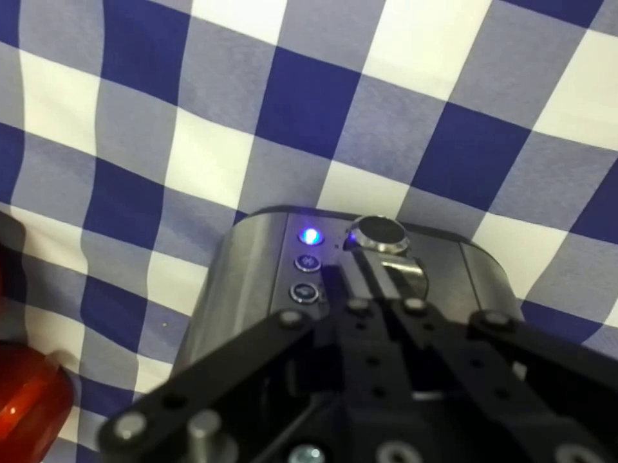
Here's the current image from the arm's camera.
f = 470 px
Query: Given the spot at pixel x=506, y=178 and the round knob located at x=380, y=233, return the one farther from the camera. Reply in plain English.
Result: The spot at pixel x=506, y=178 lies farther out.
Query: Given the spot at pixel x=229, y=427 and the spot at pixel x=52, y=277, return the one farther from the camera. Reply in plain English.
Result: The spot at pixel x=52, y=277 lies farther out.
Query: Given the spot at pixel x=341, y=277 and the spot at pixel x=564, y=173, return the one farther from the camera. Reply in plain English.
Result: The spot at pixel x=564, y=173 lies farther out.
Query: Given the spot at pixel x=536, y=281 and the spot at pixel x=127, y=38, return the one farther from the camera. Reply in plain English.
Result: The spot at pixel x=536, y=281 lies farther out.
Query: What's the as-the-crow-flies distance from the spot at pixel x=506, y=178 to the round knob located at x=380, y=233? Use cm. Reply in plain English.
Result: Somewhere around 8.1 cm.
